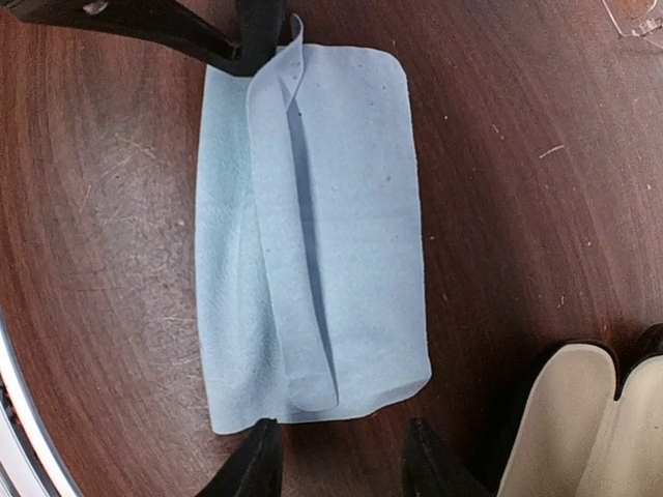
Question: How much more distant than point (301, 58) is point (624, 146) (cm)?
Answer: My estimate is 2.4cm.

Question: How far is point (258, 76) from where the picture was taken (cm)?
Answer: Depth: 10.9cm.

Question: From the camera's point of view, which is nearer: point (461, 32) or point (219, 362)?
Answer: Point (219, 362) is closest.

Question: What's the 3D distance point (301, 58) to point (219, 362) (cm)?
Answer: ~11.0cm

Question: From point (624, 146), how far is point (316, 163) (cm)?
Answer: Approximately 16.6cm.

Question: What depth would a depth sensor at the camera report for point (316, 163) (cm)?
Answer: Maybe 11.5cm.

